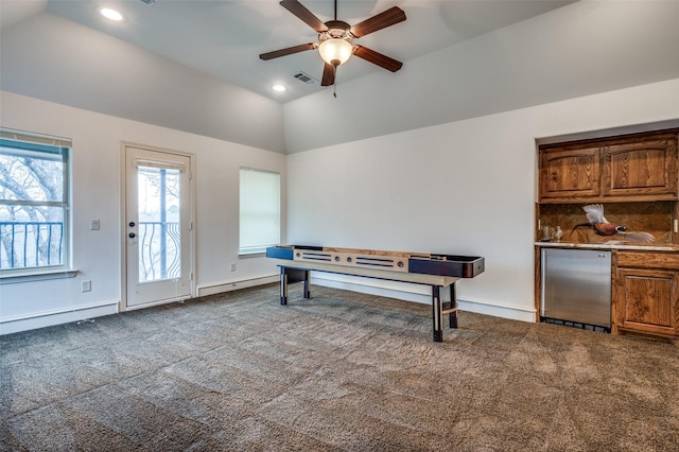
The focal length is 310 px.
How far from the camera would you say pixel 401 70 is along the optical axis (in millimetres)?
3785

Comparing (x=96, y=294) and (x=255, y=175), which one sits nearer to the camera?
(x=96, y=294)

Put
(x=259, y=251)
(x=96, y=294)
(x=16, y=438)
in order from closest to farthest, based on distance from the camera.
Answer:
(x=16, y=438) < (x=96, y=294) < (x=259, y=251)

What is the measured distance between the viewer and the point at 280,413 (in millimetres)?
1873

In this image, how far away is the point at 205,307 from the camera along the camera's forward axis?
4141mm

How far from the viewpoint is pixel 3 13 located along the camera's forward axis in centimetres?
259

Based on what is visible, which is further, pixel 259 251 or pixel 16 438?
pixel 259 251

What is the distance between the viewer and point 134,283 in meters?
4.02

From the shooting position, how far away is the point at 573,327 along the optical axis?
3.38m

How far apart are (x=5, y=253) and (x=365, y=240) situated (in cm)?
428

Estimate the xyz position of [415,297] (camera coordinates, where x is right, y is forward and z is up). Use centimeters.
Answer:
(111, 448, -105)

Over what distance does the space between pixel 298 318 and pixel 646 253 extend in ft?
12.0

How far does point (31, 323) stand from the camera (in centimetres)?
326

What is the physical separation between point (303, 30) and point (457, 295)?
3.62 m

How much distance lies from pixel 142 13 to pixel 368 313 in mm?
3933

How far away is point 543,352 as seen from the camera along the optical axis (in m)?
2.72

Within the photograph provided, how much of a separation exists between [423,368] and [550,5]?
3284 mm

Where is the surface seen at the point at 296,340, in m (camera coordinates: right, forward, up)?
(-0.42, 3.03, -1.13)

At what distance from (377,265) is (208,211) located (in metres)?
2.97

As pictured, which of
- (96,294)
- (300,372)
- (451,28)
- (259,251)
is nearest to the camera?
(300,372)

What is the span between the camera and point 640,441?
162 centimetres

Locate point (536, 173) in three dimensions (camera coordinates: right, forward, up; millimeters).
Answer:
(2315, 3604, 618)

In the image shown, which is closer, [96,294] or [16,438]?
[16,438]
